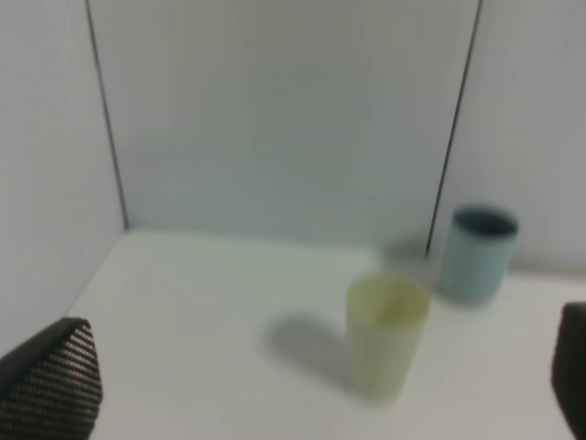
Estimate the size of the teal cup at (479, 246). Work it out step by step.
Actual span ≈ 11.1 cm
Edges: (466, 302), (489, 207)
Span in the image = √((489 − 466)² + (302 − 207)²) = 98 px
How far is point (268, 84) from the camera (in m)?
0.600
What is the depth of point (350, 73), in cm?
58.2
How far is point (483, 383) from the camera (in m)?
0.495
